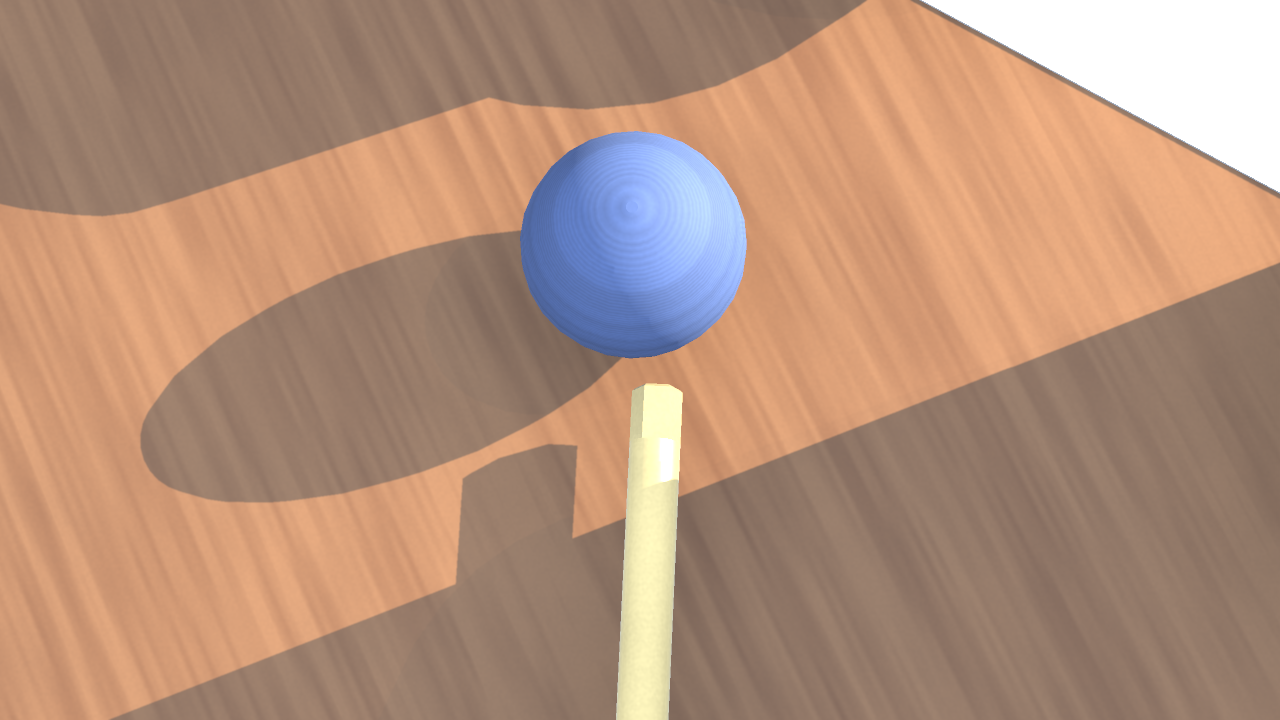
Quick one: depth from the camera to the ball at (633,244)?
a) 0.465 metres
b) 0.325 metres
a)
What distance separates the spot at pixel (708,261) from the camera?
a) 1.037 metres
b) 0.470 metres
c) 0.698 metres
b)
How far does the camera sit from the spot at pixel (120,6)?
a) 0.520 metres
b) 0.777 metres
a)
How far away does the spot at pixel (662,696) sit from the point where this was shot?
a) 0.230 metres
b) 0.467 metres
b)
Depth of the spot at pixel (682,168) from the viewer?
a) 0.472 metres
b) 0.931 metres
a)
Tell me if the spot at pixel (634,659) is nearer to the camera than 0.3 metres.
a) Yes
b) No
b)
